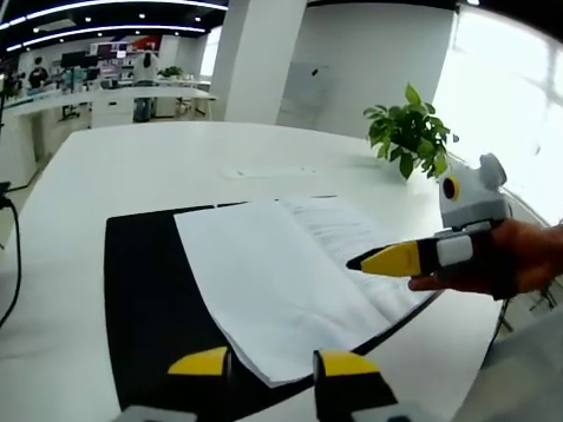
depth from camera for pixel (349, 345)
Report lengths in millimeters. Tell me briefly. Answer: The range from the camera to pixel (349, 345) is 228 mm.
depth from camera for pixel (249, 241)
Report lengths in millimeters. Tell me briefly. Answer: The range from the camera to pixel (249, 241) is 352 mm.
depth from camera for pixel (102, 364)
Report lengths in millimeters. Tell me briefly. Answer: The range from the camera to pixel (102, 364) is 147 mm.
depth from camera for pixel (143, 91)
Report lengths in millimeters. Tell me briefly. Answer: The range from the camera to pixel (143, 91) is 2139 mm.
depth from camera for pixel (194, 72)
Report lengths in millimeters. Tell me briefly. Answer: The range from the camera to pixel (194, 72) is 6577 mm.
